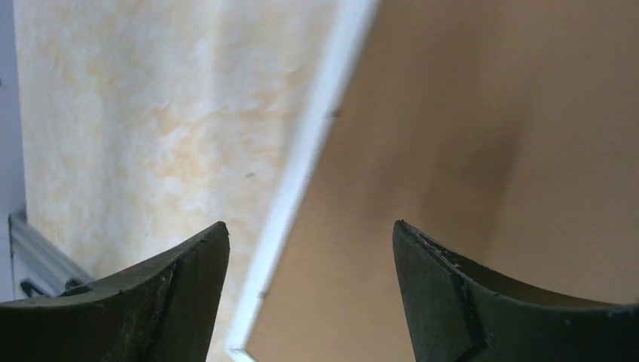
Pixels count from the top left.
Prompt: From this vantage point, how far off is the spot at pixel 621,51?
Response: 0.142 m

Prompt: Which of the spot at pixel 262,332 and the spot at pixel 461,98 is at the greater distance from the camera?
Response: The spot at pixel 262,332

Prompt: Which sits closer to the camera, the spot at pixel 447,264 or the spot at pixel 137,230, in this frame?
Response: The spot at pixel 447,264

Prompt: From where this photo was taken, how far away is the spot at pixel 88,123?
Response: 0.375 m

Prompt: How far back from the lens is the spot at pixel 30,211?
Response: 0.500 m

